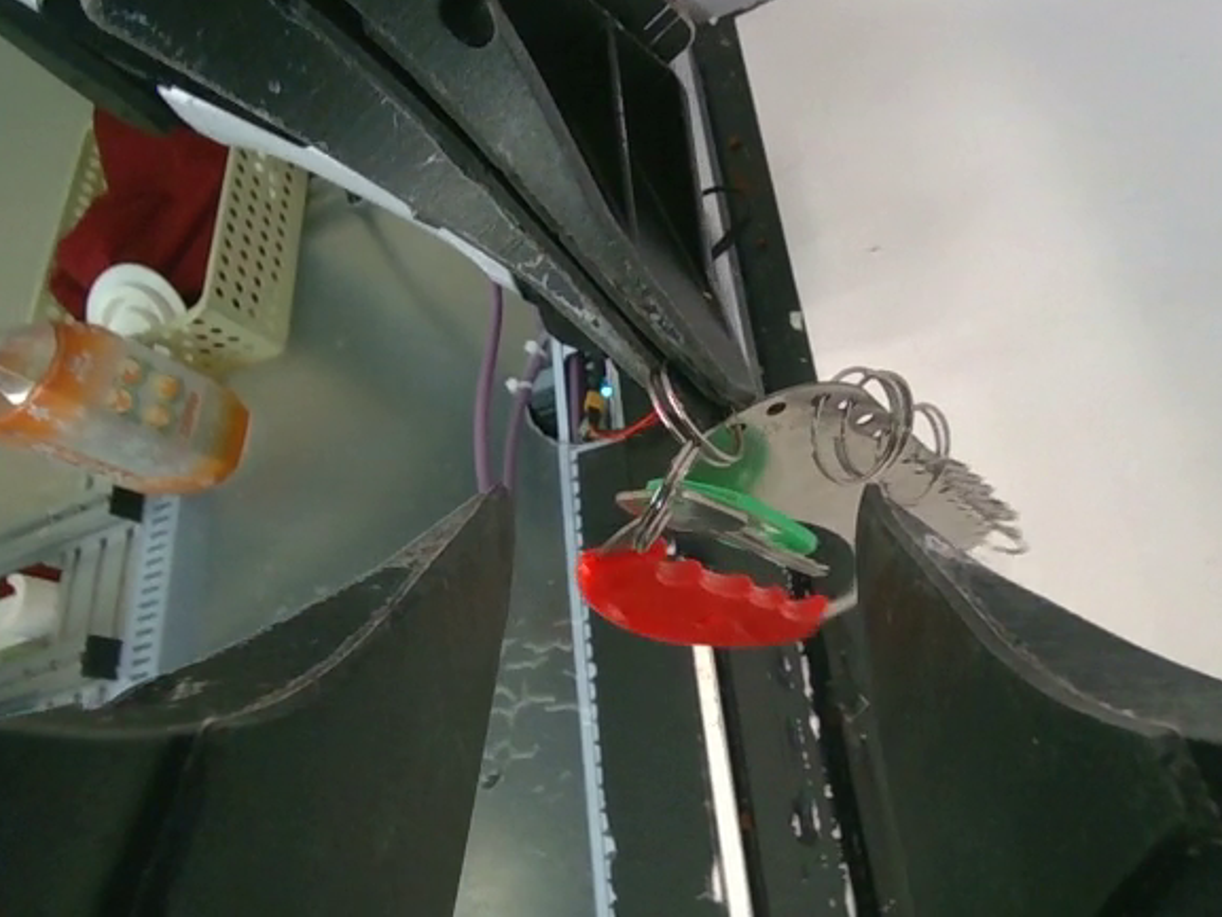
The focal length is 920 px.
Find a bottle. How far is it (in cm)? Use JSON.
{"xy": [81, 397], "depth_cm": 56.8}
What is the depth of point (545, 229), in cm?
15.9
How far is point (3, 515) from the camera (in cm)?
80.9
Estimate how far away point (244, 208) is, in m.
0.70
